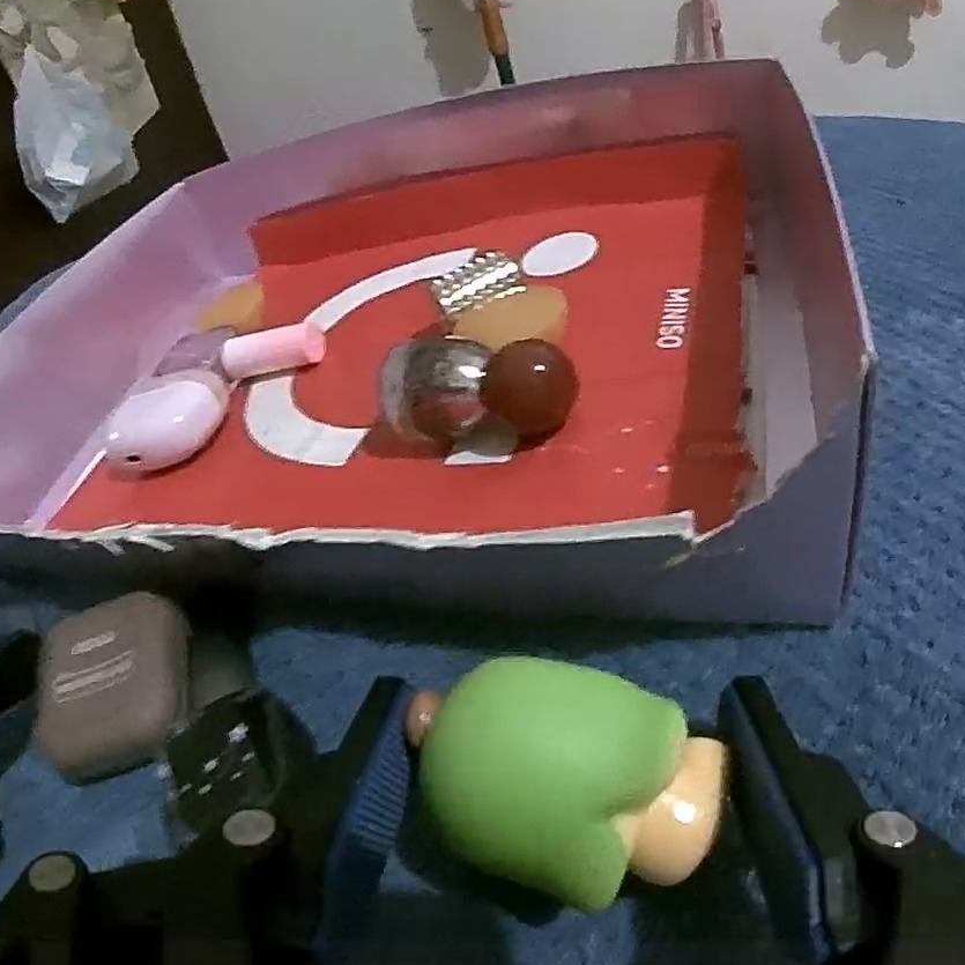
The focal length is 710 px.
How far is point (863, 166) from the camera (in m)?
0.305
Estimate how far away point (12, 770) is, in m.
0.159
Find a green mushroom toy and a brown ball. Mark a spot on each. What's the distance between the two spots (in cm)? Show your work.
Green mushroom toy: pixel (561, 778), depth ≈ 9.1 cm
Brown ball: pixel (528, 386), depth ≈ 18.8 cm
Offset across the image ≈ 7.1 cm
Depth offset = 18.8 - 9.1 = 9.7 cm
Straight-line distance = √(offset across the image² + depth offset²) = √(7.1² + 9.7²) = 12.0 cm
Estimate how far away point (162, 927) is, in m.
0.060
